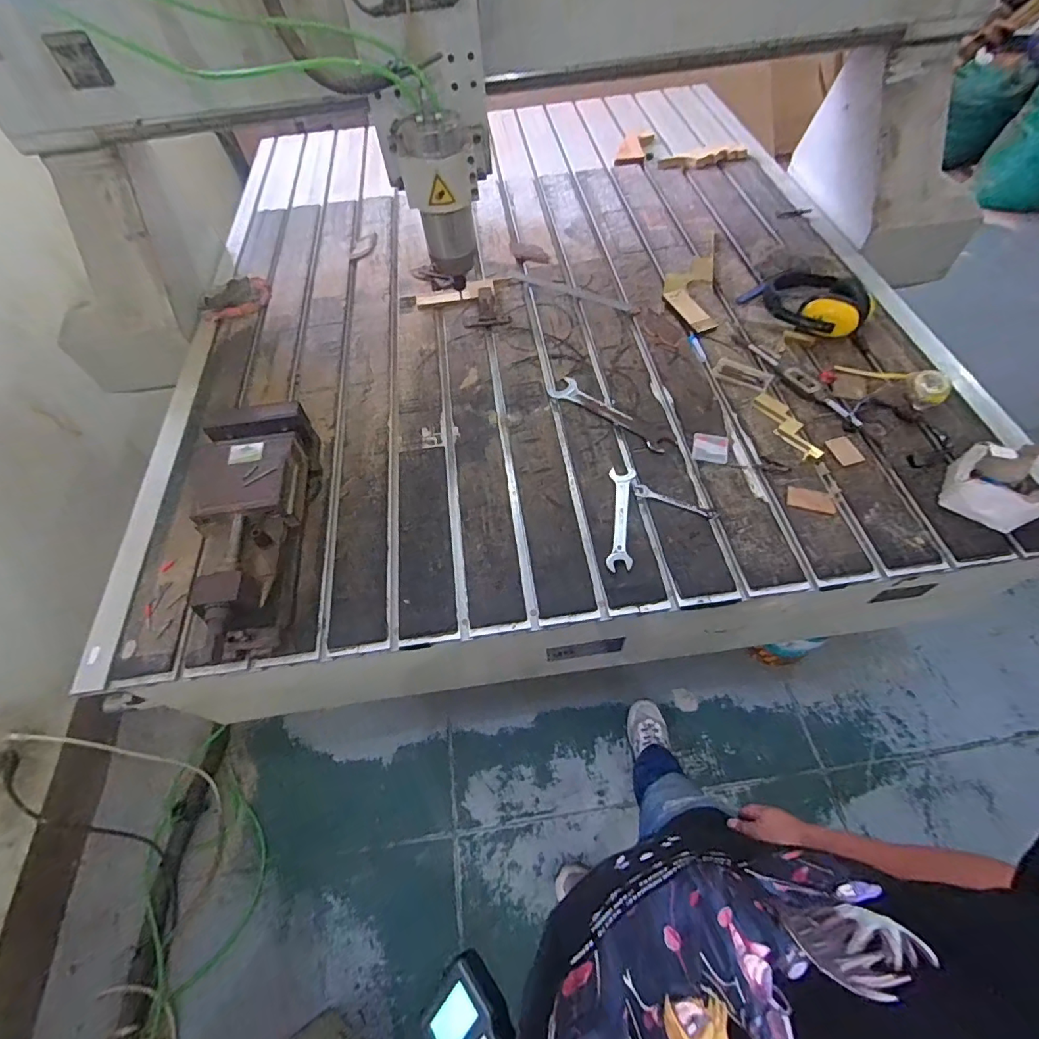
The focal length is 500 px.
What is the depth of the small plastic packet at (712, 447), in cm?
84.4
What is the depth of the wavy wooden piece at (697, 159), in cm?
137.6
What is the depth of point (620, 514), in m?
0.776
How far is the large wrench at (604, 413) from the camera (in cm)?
89.5
